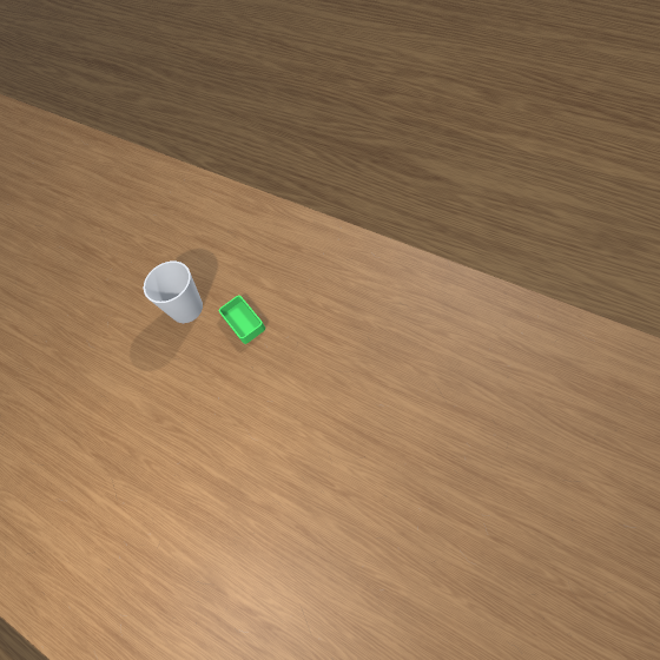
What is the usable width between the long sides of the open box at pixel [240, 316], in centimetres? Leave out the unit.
3.8
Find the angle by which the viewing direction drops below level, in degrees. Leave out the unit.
57
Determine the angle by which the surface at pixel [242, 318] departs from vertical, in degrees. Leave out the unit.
90
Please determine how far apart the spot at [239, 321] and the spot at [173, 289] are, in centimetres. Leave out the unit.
12.7
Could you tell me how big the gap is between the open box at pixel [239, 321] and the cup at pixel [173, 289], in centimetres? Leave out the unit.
3.7
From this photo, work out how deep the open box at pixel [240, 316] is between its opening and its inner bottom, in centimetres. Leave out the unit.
1.5
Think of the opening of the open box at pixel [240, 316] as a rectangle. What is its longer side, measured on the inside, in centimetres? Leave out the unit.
7.0
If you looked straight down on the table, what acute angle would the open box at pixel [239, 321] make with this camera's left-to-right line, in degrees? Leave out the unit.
54
